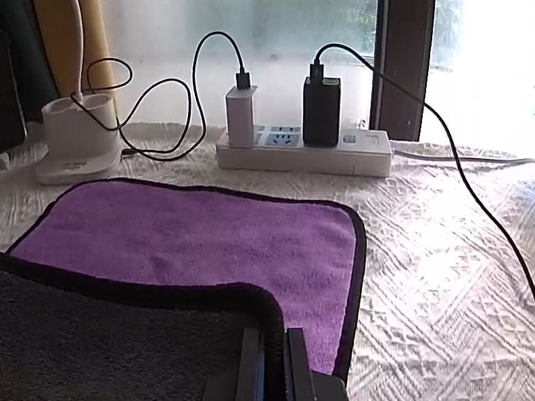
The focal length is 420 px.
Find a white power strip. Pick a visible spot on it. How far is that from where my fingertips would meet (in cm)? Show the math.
Where the fingertips would meet: pixel (274, 345), depth ≈ 12.9 cm
White power strip: pixel (361, 152), depth ≈ 42.3 cm
Forward = object depth − fingertip depth = 42.3 − 12.9 = 29.4 cm
Right of the fingertips ≈ 9.3 cm
Down from the fingertips ≈ -11.8 cm
Total distance = √(forward² + right² + down²) = √(29.4² + 9.3² + (-11.8)²) = 33.0 cm
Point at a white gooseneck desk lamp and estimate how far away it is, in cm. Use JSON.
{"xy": [82, 149], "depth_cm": 45.3}
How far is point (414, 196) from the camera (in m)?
0.40
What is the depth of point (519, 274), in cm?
29.4
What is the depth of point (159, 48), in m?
0.61
